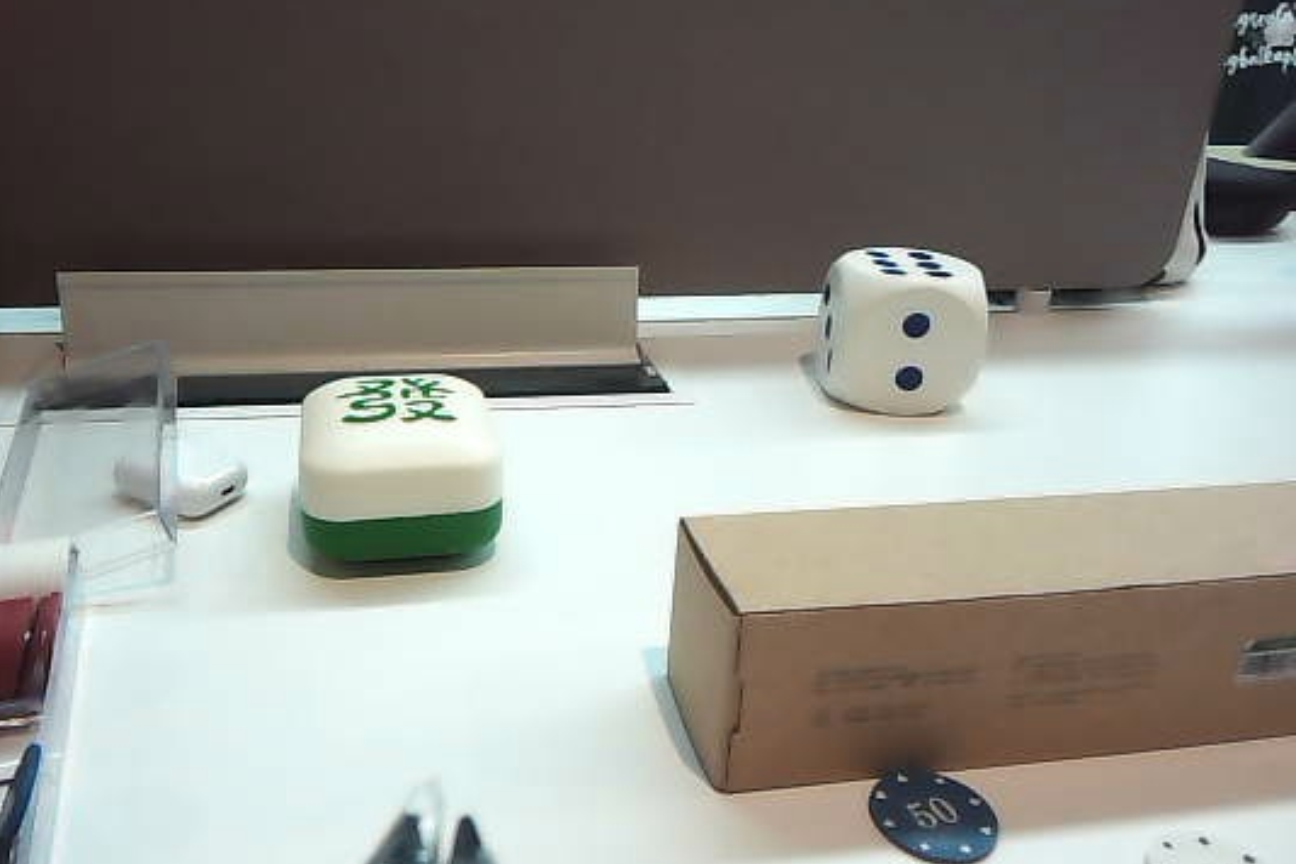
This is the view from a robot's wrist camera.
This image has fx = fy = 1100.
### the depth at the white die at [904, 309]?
62.0 centimetres.

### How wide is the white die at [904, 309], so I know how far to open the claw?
9.3 centimetres

